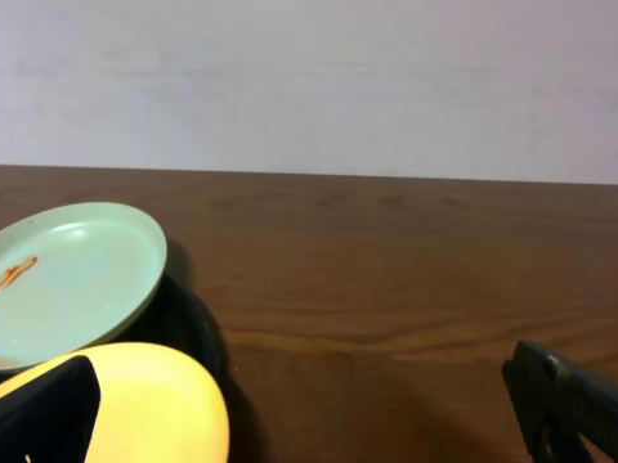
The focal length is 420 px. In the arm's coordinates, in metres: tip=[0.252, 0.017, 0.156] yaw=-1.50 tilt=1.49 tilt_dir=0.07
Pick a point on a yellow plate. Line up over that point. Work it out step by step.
Yellow plate: pixel (140, 399)
Going straight down, the gripper lands: below the picture
Offset right in the picture ≈ -0.091 m
Offset up in the picture ≈ 0.107 m
Picture right, in the arm's axes = (cos(yaw), sin(yaw)) = (cos(-1.50), sin(-1.50)) = (0.071, -0.997)
Picture up, in the arm's axes = (-sin(yaw), cos(yaw)) = (0.997, 0.071)
Move = offset right · picture right + offset up · picture up = -0.091 · (0.071, -0.997) + 0.107 · (0.997, 0.071) = (0.100, 0.098) m
Target = tip + move = (0.252, 0.017) + (0.100, 0.098) = (0.352, 0.115) m
Length of the move = √(0.100² + 0.098²) = 0.140 m
Lined up to begin with (within 0.02 m)? 0.140 ≥ 0.02, so no
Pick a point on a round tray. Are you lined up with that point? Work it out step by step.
Round tray: pixel (198, 336)
Going straight down, the gripper lands: below the picture
Offset right in the picture ≈ -0.068 m
Offset up in the picture ≈ 0.167 m
Picture right, in the arm's axes = (cos(yaw), sin(yaw)) = (cos(-1.50), sin(-1.50)) = (0.071, -0.997)
Picture up, in the arm's axes = (-sin(yaw), cos(yaw)) = (0.997, 0.071)
Move = offset right · picture right + offset up · picture up = -0.068 · (0.071, -0.997) + 0.167 · (0.997, 0.071) = (0.162, 0.080) m
Target = tip + move = (0.252, 0.017) + (0.162, 0.080) = (0.414, 0.097) m
Length of the move = √(0.162² + 0.080²) = 0.181 m
Lined up (within 0.02 m)? 0.181 ≥ 0.02, so no
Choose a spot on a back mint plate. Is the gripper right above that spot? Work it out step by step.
Back mint plate: pixel (52, 283)
Going straight down, the gripper lands: below the picture
Offset right in the picture ≈ -0.206 m
Offset up in the picture ≈ 0.223 m
Picture right, in the arm's axes = (cos(yaw), sin(yaw)) = (cos(-1.50), sin(-1.50)) = (0.071, -0.997)
Picture up, in the arm's axes = (-sin(yaw), cos(yaw)) = (0.997, 0.071)
Move = offset right · picture right + offset up · picture up = -0.206 · (0.071, -0.997) + 0.223 · (0.997, 0.071) = (0.208, 0.221) m
Target = tip + move = (0.252, 0.017) + (0.208, 0.221) = (0.460, 0.238) m
Length of the move = √(0.208² + 0.221²) = 0.303 m
Lined up (within 0.02 m)? 0.303 ≥ 0.02, so no
